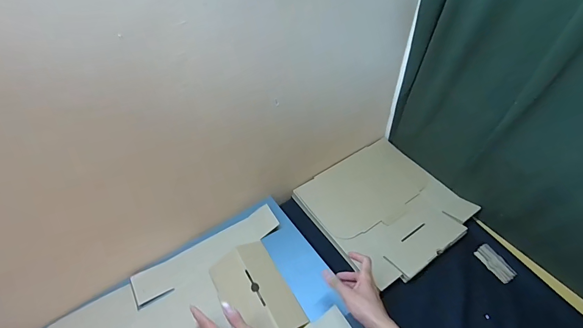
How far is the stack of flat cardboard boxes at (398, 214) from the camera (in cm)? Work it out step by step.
Opposite edges: (345, 158), (433, 260)
True size ≈ 35.3 cm
Size in pixels = √((433 - 345)² + (260 - 158)²) = 135 px
Focal length ≈ 320 px
Distance = focal length × true size / size in pixels = 320 × 35.3 / 135 = 83.7 cm
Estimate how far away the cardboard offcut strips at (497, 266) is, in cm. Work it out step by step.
Opposite edges: (479, 246), (512, 280)
True size ≈ 11.0 cm
Size in pixels = √((512 - 479)² + (280 - 246)²) = 47 px
Distance = focal length × true size / size in pixels = 320 × 11.0 / 47 = 74.9 cm
